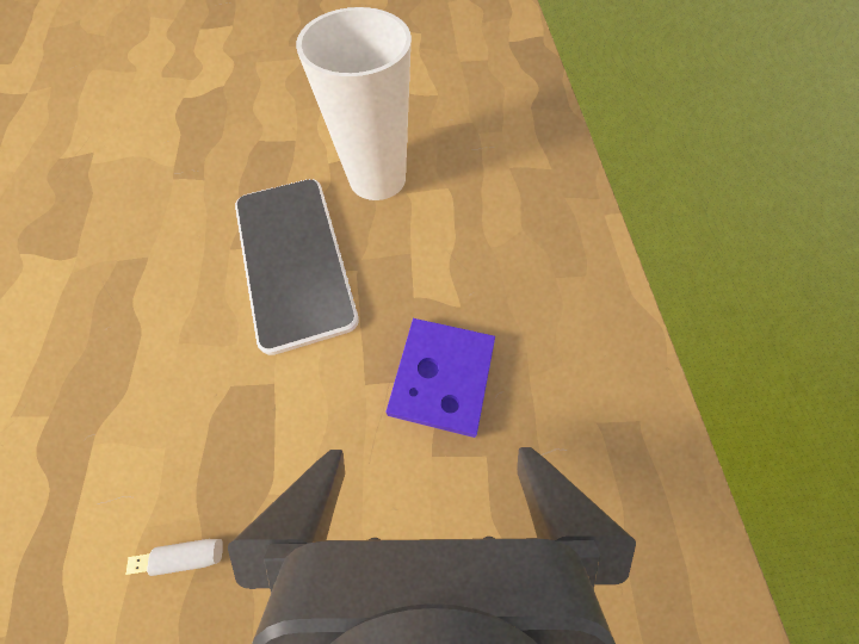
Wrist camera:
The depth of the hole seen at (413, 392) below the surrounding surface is 0.4 cm.
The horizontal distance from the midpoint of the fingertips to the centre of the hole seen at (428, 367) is 6.1 cm.
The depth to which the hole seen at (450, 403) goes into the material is 0.8 cm.
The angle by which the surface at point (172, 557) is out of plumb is 88 degrees.
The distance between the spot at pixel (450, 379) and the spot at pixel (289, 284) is 13.4 cm.
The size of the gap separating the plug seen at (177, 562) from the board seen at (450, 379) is 11.2 cm.
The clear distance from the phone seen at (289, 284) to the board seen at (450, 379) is 3.8 cm.
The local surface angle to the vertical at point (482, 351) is 90 degrees.
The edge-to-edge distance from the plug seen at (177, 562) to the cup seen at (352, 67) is 25.2 cm.
